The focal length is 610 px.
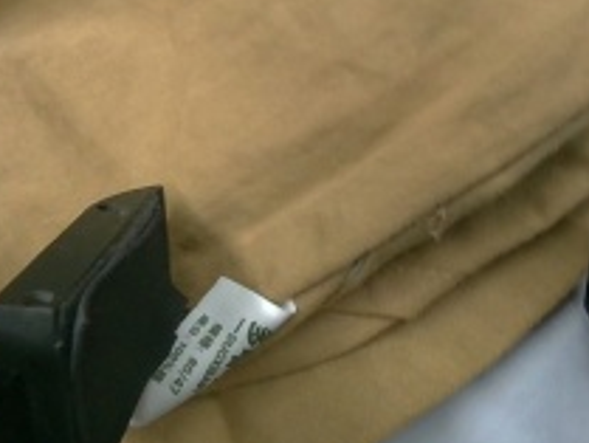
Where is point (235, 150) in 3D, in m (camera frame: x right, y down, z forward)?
(-0.010, -0.012, 0.103)

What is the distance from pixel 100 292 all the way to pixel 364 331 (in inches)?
1.66

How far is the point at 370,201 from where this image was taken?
0.092 m

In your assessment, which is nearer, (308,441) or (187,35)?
(308,441)

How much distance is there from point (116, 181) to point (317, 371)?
5.0 centimetres

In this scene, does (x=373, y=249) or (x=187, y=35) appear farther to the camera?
(x=187, y=35)

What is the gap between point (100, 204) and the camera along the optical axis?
0.294 feet

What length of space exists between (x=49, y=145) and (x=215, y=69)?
3.6cm

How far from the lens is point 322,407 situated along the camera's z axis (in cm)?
9.5

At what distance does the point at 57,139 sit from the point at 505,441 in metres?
0.099

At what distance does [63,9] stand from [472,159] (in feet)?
0.322

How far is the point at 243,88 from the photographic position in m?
0.110

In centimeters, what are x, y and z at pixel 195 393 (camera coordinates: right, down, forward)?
(-1.4, 2.5, 9.3)

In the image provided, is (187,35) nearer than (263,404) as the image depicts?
No

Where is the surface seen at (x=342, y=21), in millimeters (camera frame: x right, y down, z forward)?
(9, -36, 109)

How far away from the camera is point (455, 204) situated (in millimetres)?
90

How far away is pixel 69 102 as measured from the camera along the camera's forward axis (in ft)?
0.406

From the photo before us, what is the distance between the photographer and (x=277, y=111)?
4.12 inches

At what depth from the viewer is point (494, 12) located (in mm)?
97

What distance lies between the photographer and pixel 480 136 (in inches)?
3.50

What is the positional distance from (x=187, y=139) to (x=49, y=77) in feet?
0.128
